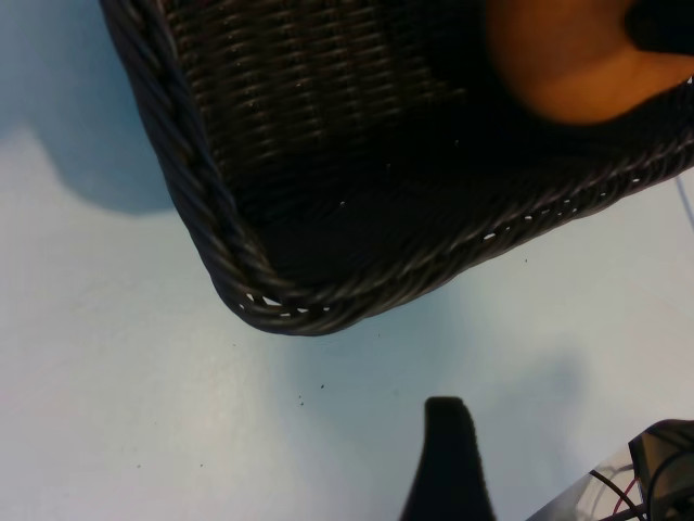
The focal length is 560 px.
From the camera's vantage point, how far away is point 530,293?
294mm

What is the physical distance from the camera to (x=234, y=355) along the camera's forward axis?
0.745ft

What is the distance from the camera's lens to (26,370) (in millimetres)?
197

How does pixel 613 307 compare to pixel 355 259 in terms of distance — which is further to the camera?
pixel 613 307

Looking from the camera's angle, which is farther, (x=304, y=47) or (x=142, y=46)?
(x=304, y=47)

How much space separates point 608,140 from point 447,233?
0.299ft

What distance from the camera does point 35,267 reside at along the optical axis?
0.196 metres

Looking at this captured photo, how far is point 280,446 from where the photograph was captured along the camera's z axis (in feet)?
0.778

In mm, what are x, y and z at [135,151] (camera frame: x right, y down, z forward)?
(-80, -35, 206)

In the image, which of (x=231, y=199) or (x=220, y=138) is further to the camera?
(x=220, y=138)

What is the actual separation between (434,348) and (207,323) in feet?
0.353

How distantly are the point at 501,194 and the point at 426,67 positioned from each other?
0.247ft

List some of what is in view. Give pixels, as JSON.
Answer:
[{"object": "orange", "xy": [564, 61]}]

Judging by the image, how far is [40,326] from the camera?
0.649 feet

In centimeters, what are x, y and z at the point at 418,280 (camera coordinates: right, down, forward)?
(2.0, 1.0, 17.4)

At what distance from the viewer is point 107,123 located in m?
0.202

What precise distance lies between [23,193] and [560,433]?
0.936 feet

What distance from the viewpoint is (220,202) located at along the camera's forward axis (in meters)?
0.149
